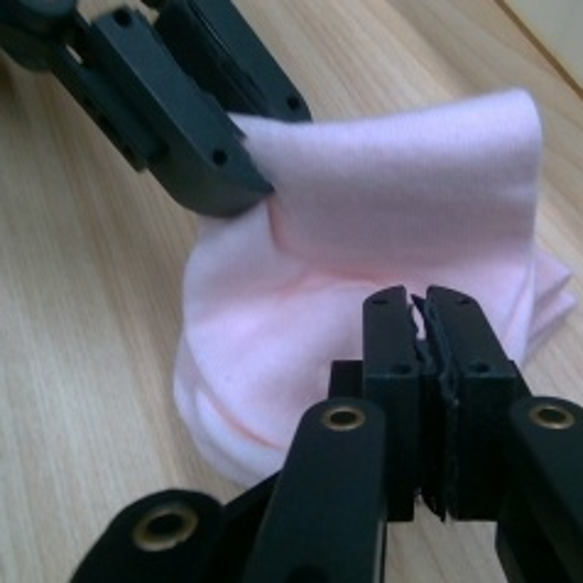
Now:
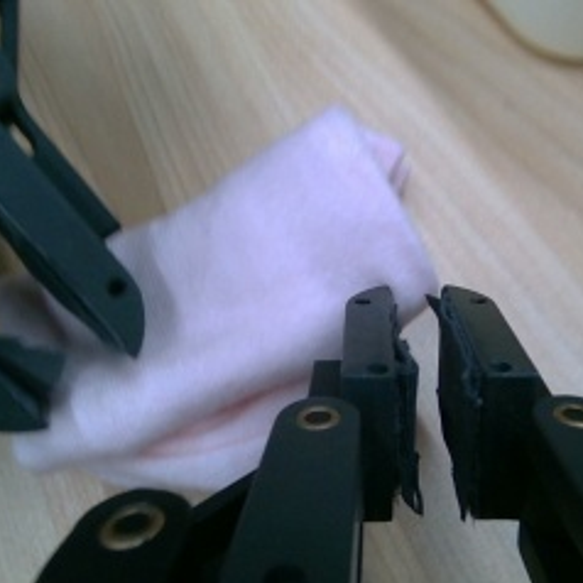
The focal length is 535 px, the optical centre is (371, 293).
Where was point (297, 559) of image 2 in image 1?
on the gripper
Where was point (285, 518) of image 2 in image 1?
on the gripper
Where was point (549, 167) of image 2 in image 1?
out of view
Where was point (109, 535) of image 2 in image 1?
on the gripper
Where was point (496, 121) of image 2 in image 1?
out of view
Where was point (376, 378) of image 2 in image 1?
on the gripper
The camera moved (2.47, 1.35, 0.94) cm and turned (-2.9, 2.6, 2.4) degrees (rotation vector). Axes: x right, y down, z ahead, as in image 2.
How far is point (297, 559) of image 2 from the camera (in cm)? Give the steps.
In image 1: it moves with the camera, so can't triangulate
Estimated depth ≈ 4.4 cm
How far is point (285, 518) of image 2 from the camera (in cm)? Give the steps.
In image 1: it moves with the camera, so can't triangulate
Estimated depth ≈ 4.8 cm
